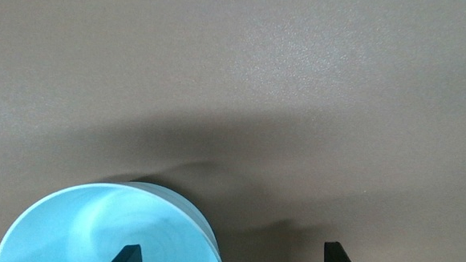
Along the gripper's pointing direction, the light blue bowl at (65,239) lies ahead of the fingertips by 0.9 inches.
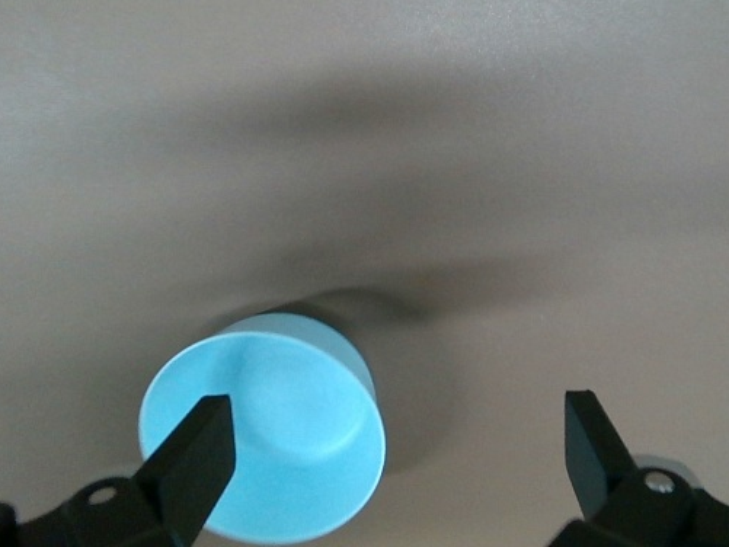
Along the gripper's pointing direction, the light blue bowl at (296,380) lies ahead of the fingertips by 5.8 inches.
